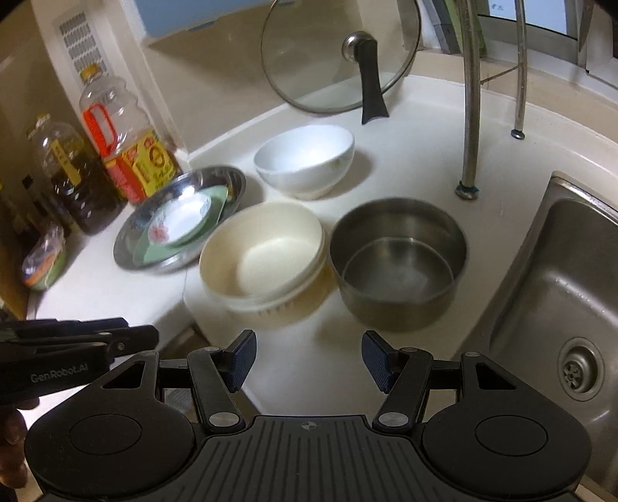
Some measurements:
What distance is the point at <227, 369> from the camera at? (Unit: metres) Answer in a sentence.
The distance from the camera to the point at <227, 369> is 0.095 m.
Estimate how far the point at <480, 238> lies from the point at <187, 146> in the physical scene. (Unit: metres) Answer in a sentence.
Taking depth into account, the point at <187, 146> and the point at <480, 238> are 0.444 m apart.
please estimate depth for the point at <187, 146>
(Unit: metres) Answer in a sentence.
The point at <187, 146> is at a depth of 0.424 m.
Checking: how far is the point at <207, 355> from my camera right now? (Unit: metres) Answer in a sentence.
In camera coordinates, the point at <207, 355> has a depth of 0.089 m.
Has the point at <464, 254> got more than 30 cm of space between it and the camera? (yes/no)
No.
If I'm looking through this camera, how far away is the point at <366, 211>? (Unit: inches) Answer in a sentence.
From where the picture was taken, the point at <366, 211> is about 10.1 in away.
